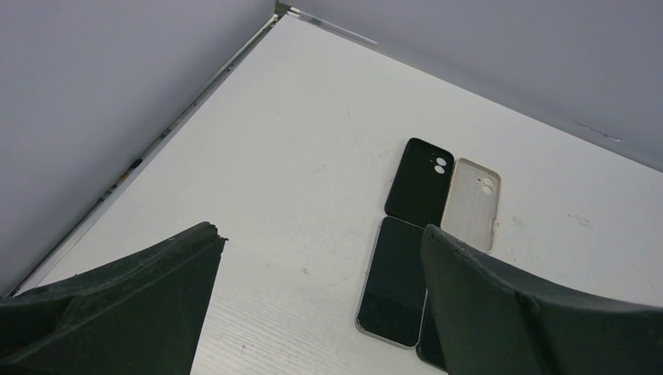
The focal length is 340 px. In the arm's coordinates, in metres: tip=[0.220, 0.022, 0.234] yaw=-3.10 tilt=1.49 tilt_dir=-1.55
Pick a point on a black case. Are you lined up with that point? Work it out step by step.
Black case: at (421, 183)
Spot straight below the gripper: (274, 336)
Error right in the image: about 0.183 m
Error up in the image: about 0.212 m
Image right, in the arm's axes = (cos(yaw), sin(yaw)) = (cos(-3.10), sin(-3.10)) = (-0.999, -0.042)
Image up, in the arm's axes = (-sin(yaw), cos(yaw)) = (0.042, -0.999)
Move = error right * image right + error up * image up = 0.183 * (-0.999, -0.042) + 0.212 * (0.042, -0.999) = (-0.174, -0.219) m
Target = tip + move = (0.220, 0.022) + (-0.174, -0.219) = (0.046, -0.197) m
Distance to move = sqrt((-0.174)^2 + (-0.219)^2) = 0.280 m
Lined up (within 0.02 m)? 0.280 >= 0.02, so no
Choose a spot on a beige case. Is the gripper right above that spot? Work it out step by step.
Beige case: at (472, 202)
Spot straight below the gripper: (274, 336)
Error right in the image: about 0.262 m
Error up in the image: about 0.193 m
Image right, in the arm's axes = (cos(yaw), sin(yaw)) = (cos(-3.10), sin(-3.10)) = (-0.999, -0.042)
Image up, in the arm's axes = (-sin(yaw), cos(yaw)) = (0.042, -0.999)
Move = error right * image right + error up * image up = 0.262 * (-0.999, -0.042) + 0.193 * (0.042, -0.999) = (-0.254, -0.204) m
Target = tip + move = (0.220, 0.022) + (-0.254, -0.204) = (-0.034, -0.182) m
Distance to move = sqrt((-0.254)^2 + (-0.204)^2) = 0.326 m
Lined up (within 0.02 m)? 0.326 >= 0.02, so no
